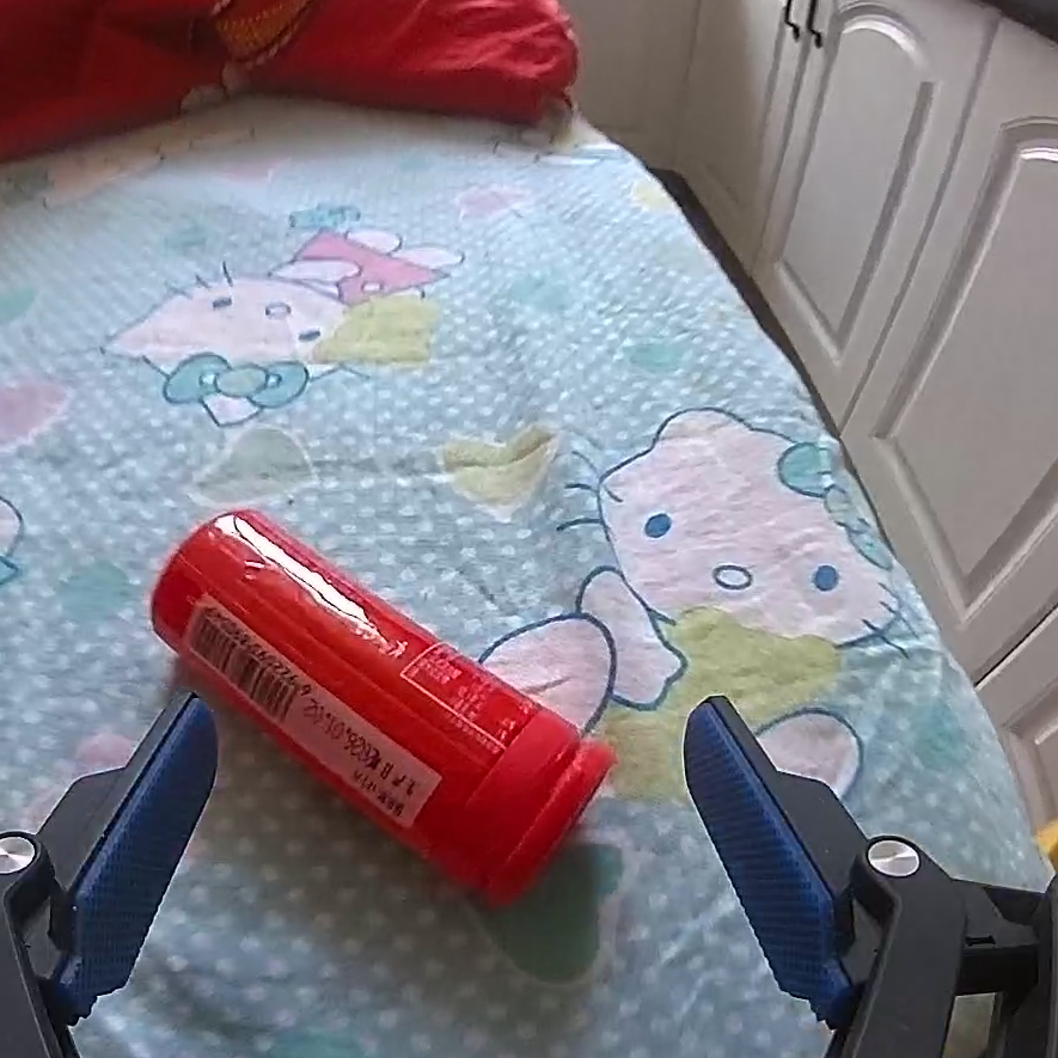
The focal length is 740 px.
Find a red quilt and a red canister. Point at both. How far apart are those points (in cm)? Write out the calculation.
Red quilt: at (171, 44), depth ≈ 34.6 cm
Red canister: at (379, 701), depth ≈ 12.0 cm
Difference across the image ≈ 34.7 cm
Depth difference = 34.6 − 12.0 = 22.6 cm
Straight-line distance = √(difference across the image² + depth difference²) = √(34.7² + 22.6²) = 41.4 cm
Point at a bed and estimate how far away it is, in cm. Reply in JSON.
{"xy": [338, 234], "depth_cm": 26.6}
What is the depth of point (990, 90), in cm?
47.9
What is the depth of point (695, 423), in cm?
20.2
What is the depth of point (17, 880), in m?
0.065
